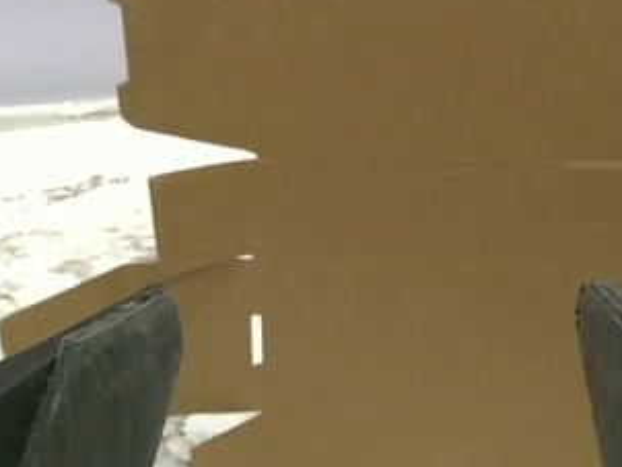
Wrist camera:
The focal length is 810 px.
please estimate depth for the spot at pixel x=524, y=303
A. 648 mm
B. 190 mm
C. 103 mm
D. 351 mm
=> D
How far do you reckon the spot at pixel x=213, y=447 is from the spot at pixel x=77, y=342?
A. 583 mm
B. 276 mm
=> B
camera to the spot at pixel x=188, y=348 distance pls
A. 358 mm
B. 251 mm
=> A
